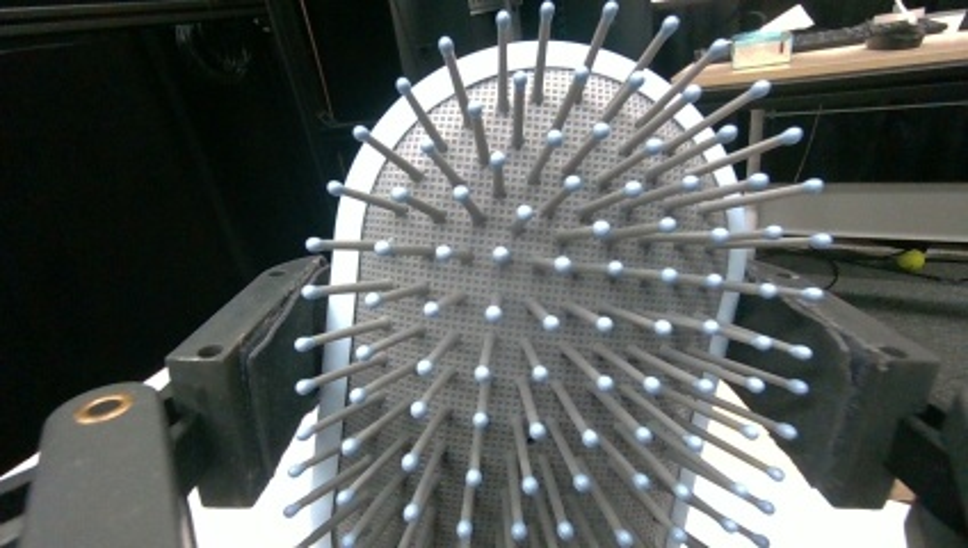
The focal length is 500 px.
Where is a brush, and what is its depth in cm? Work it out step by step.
Location: (542, 243)
Endpoints: (331, 267), (819, 294)
Size in pixels = √((819 − 331)² + (294 − 267)²) = 489 px
Physical size ≈ 8.5 cm
Depth = focal length × physical size ÷ size in pixels = 500 × 8.5 ÷ 489 = 8.7 cm
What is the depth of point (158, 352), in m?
1.059
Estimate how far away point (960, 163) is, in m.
1.441
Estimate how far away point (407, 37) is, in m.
1.151
